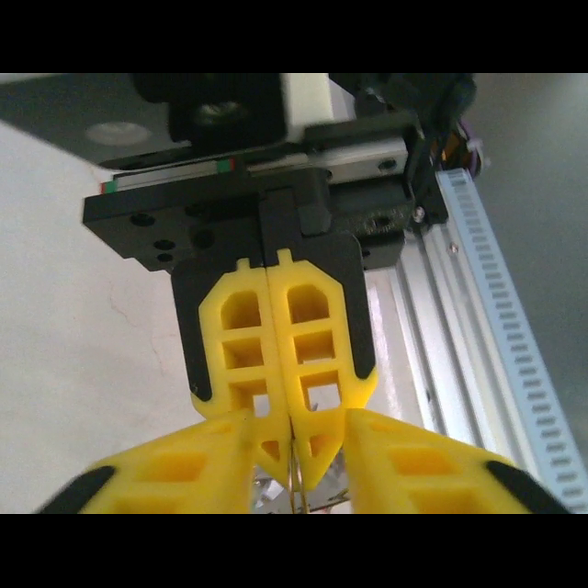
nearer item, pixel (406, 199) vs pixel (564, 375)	Pixel (406, 199)
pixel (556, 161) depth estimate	17 inches
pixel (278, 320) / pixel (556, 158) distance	20 inches
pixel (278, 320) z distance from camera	4 inches
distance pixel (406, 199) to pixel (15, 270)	15 inches
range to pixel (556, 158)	17 inches
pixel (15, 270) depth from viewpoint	13 inches
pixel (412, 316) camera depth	14 inches
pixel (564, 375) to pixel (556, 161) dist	11 inches
